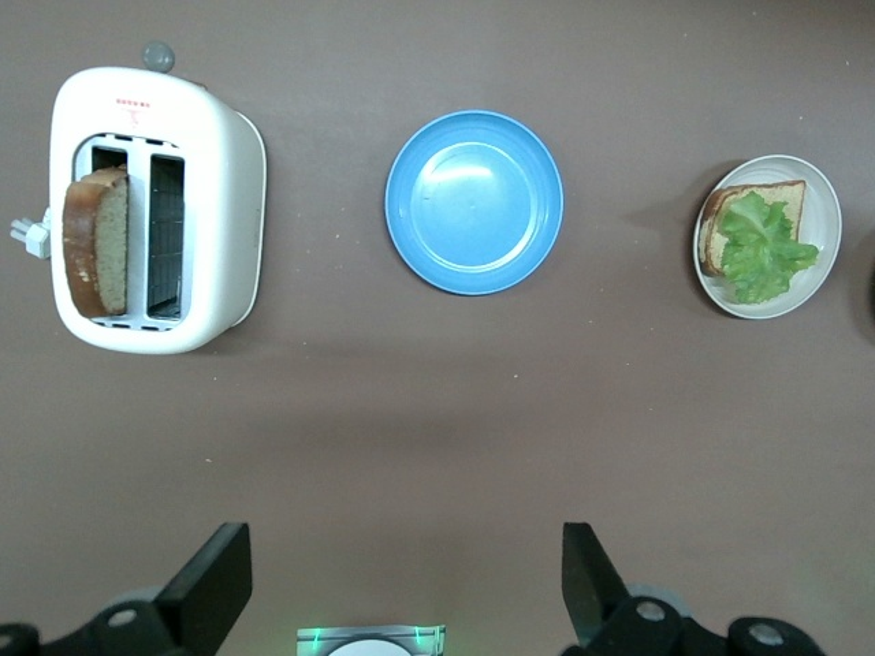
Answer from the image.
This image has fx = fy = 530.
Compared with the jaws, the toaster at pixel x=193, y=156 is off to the left.
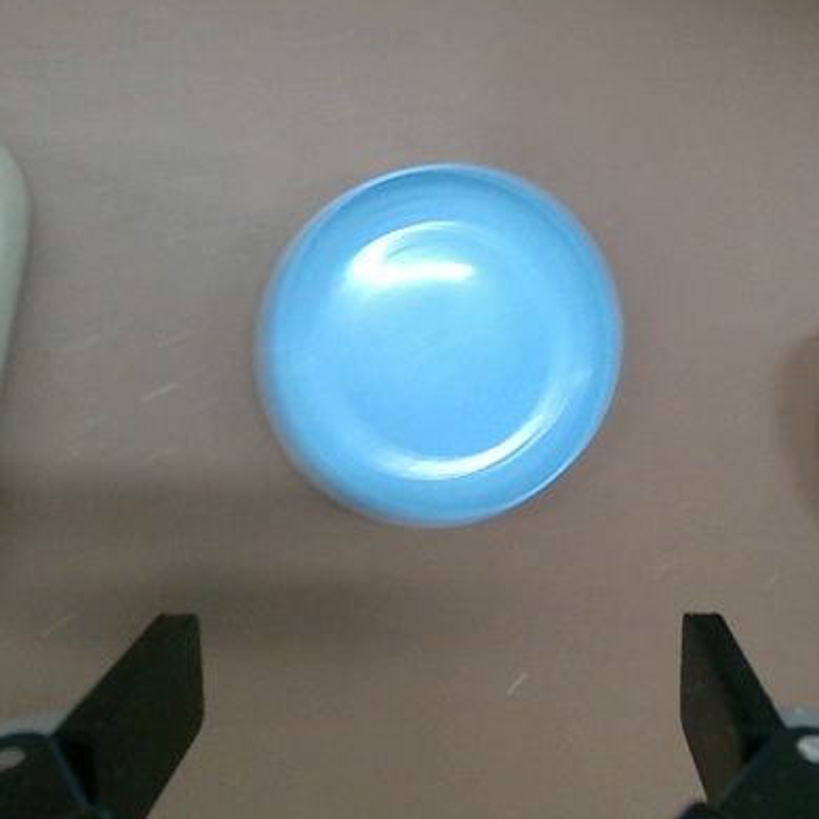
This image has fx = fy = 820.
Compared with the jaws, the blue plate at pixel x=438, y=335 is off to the left.
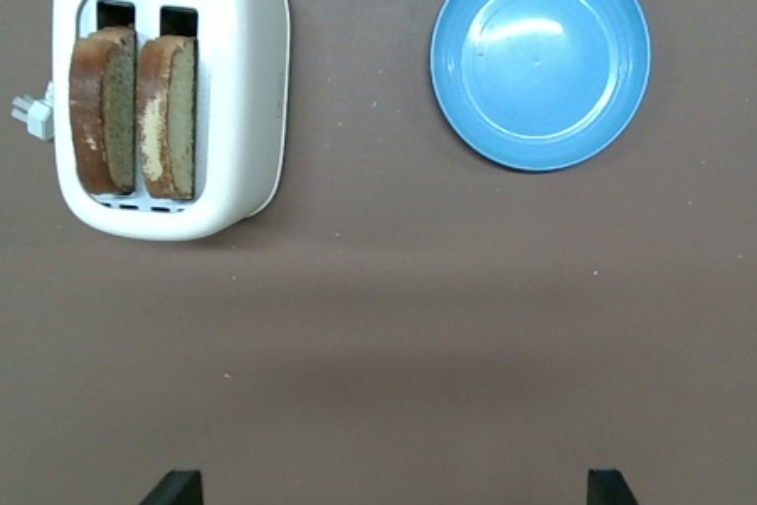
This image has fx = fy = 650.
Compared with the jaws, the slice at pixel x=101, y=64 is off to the left.
